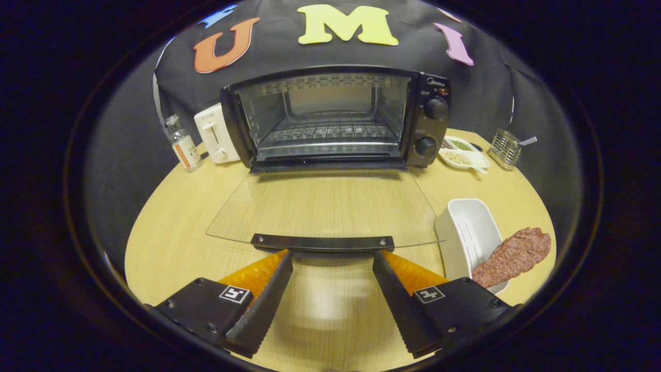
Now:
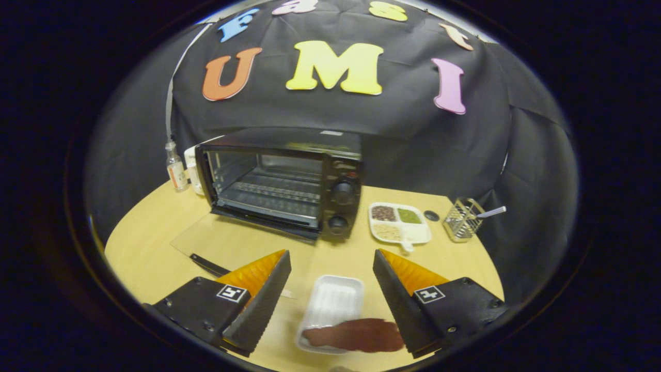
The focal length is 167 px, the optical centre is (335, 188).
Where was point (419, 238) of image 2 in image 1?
[481, 165]
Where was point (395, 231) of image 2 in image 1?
[460, 158]
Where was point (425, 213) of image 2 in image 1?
[471, 144]
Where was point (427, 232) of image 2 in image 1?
[484, 159]
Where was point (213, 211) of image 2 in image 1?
[252, 170]
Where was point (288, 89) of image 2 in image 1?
[302, 44]
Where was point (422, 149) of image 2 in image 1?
hidden
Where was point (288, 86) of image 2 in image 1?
[301, 41]
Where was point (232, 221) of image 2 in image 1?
[281, 177]
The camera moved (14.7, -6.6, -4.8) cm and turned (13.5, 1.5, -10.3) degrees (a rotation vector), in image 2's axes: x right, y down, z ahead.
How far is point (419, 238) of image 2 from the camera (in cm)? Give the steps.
Match in image 1: (481, 165)
Lens distortion: too large to triangulate
Depth: about 32.9 cm
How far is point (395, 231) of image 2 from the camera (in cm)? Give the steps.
Match in image 1: (460, 158)
Lens distortion: too large to triangulate
Depth: about 34.6 cm
